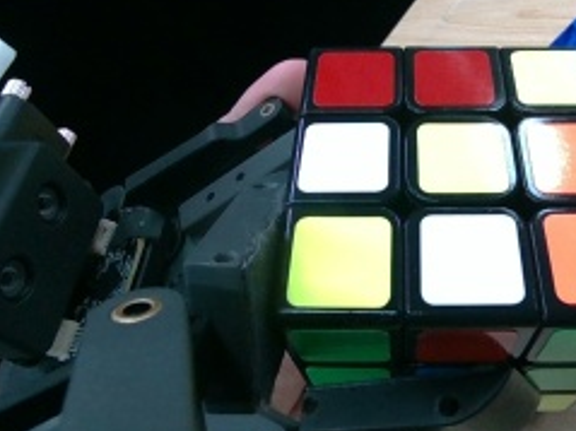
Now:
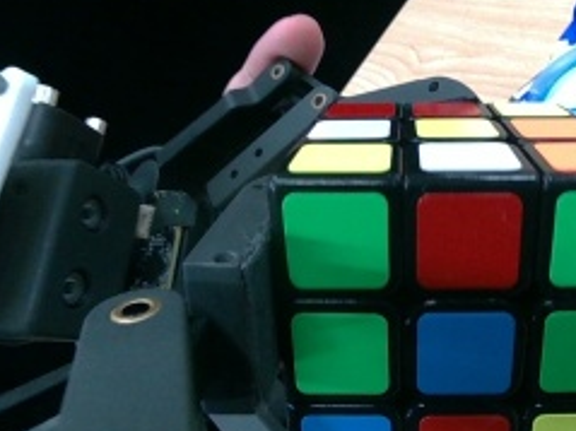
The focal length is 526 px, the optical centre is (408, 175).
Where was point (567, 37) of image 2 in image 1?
hidden
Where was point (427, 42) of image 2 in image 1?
hidden
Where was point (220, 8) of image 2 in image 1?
[175, 72]
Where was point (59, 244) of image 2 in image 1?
moved
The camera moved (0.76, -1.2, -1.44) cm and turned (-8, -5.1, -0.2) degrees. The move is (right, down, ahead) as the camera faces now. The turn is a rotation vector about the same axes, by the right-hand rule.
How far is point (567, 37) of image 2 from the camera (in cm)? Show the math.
In image 1: hidden, so can't triangulate
Depth ~ 27.5 cm
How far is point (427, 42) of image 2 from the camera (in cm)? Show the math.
In image 1: hidden, so can't triangulate
Depth ~ 43.4 cm
